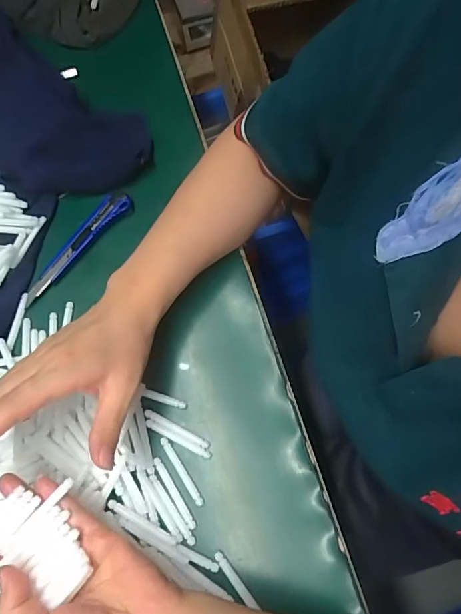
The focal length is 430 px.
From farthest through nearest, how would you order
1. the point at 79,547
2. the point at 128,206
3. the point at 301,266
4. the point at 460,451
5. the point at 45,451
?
the point at 301,266
the point at 128,206
the point at 45,451
the point at 79,547
the point at 460,451

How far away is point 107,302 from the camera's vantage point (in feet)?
1.049

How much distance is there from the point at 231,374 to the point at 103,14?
0.444 metres

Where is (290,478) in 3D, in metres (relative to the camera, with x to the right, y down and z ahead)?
(0.046, 0.131, 0.331)

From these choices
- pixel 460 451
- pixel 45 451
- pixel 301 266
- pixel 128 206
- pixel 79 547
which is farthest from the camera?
pixel 301 266

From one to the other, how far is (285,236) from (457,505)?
0.495 meters

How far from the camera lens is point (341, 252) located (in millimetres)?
286

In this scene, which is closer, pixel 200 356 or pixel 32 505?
pixel 32 505

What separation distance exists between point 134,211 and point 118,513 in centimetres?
26.4

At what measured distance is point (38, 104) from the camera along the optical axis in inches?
16.64

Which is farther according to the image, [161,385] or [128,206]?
[128,206]

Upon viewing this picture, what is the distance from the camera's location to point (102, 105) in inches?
18.09

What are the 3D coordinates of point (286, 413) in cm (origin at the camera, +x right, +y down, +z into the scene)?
(4.4, 8.5, 34.5)

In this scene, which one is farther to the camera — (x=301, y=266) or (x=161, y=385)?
(x=301, y=266)

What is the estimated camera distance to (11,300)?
0.389 metres

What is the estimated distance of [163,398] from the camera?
0.357m

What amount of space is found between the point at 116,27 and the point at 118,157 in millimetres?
206

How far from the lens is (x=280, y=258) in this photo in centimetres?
73.3

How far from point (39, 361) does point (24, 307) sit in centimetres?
12.1

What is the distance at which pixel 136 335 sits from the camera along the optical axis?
0.309 metres

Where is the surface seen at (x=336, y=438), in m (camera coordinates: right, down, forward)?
(0.109, 0.135, 0.444)

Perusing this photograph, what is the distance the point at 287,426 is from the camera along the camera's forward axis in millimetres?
342

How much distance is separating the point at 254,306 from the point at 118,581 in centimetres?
22.0
